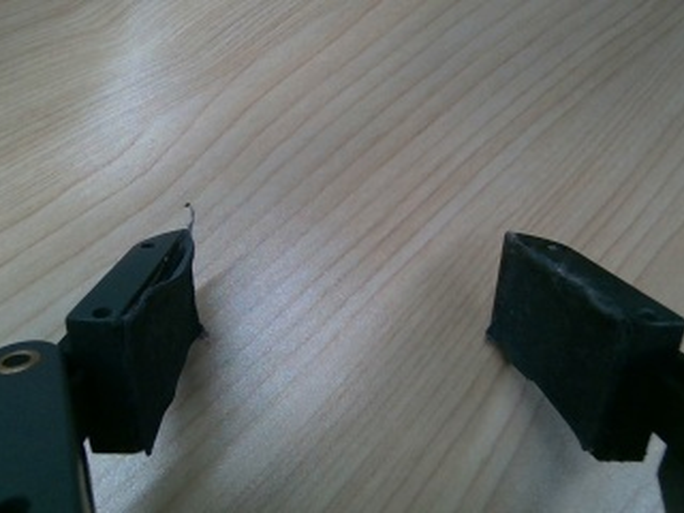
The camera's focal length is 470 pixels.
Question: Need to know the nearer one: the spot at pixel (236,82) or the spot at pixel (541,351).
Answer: spot at pixel (541,351)

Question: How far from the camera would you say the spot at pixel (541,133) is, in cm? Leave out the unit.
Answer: 13.8

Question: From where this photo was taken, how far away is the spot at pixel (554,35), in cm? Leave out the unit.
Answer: 15.9

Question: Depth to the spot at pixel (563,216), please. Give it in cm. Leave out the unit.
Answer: 12.5

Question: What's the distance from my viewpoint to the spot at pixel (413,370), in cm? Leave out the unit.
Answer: 10.3

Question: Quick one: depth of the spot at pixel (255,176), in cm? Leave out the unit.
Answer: 12.4

